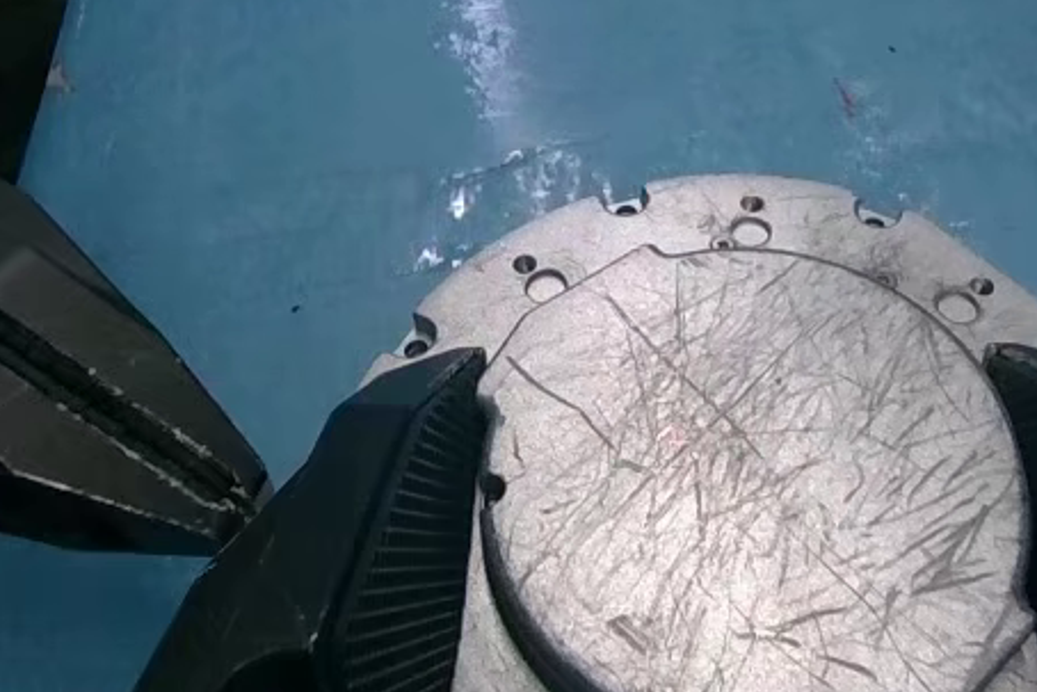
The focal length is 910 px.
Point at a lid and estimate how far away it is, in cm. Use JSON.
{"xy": [750, 492], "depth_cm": 8.8}
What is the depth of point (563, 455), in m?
0.093
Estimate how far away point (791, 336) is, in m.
0.100
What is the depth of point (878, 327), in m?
0.100
